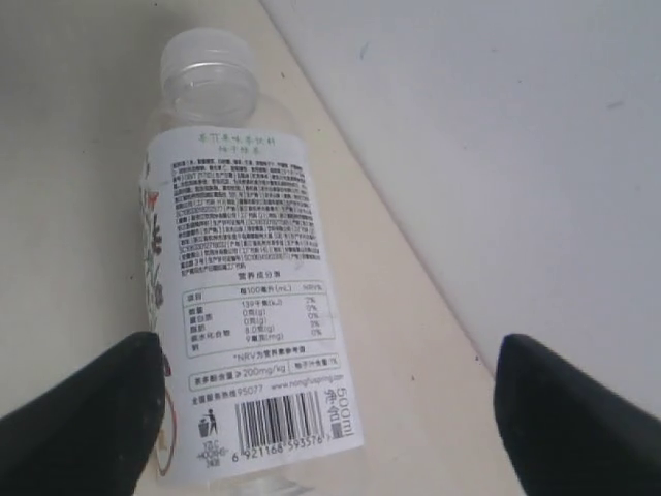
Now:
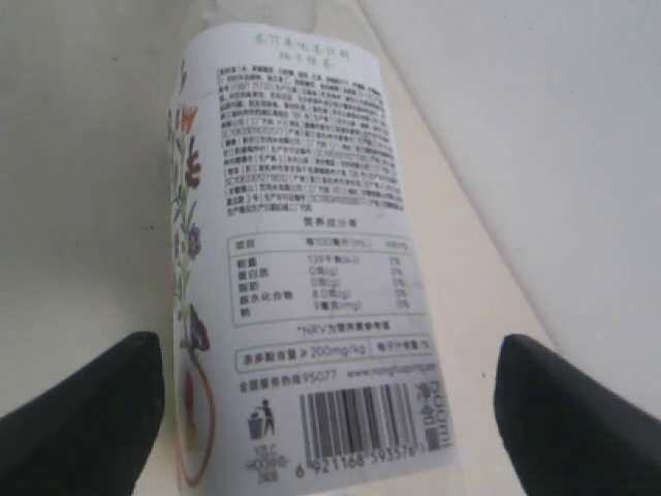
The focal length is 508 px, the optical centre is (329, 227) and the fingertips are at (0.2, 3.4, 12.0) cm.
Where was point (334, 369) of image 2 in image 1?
[261, 384]
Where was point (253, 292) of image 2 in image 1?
[201, 332]
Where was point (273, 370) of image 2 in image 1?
[215, 388]
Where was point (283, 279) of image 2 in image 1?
[223, 321]
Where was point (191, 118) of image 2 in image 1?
[154, 200]
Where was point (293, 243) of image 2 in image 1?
[230, 293]
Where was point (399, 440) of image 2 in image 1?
[310, 432]
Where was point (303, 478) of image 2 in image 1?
[237, 462]
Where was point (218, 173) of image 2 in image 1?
[174, 243]
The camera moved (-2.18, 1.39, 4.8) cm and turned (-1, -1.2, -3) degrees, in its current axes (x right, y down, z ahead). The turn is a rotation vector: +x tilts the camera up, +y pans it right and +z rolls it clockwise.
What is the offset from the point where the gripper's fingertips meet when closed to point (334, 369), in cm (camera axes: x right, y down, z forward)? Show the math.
In image 1: (261, 384)
Lens distortion: small
Corrected for the turn = (261, 384) rotated by (1, 1.2, 3) degrees = (264, 370)
Shift in x = 264 - 334 = -70 px
Pixels from centre = 264 - 329 = -65 px
Depth = (focal length · move right - pixels from centre · move ahead) / shift = (508 · (-2.18) - (-65) · 4.8) / (-70) = (-1107.44 - (-312)) / (-70) = -795.44 / (-70) = 11.4 cm
Right of the camera = (x - centre x) · depth / focal length = (334 - 329) · 11.4 / 508 = 0.1 cm
Down from the camera = (y - centre y) · depth / focal length = (369 - 227) · 11.4 / 508 = 3.2 cm
From the fingertips = (right, down, depth) - fingertips = (0.1, 3.2, 11.4) - (0.2, 3.4, 12.0) = (-0.1, -0.2, -0.6) cm
Would the fingertips close on that exact spot? yes
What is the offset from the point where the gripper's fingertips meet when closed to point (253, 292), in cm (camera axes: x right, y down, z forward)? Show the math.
In image 1: (201, 332)
Lens distortion: small
Corrected for the turn = (201, 332) rotated by (1, 1.2, 3) degrees = (208, 316)
Shift in x = 208 - 253 = -45 px
Pixels from centre = 208 - 329 = -121 px
Depth = (focal length · move right - pixels from centre · move ahead) / shift = (508 · (-2.18) - (-121) · 4.8) / (-45) = (-1107.44 - (-580.8)) / (-45) = -526.64 / (-45) = 11.7 cm
Right of the camera = (x - centre x) · depth / focal length = (253 - 329) · 11.7 / 508 = -1.8 cm
Down from the camera = (y - centre y) · depth / focal length = (292 - 227) · 11.7 / 508 = 1.5 cm
From the fingertips = (right, down, depth) - fingertips = (-1.8, 1.5, 11.7) - (0.2, 3.4, 12.0) = (-2.0, -1.9, -0.3) cm
Would the fingertips close on that exact spot? maybe
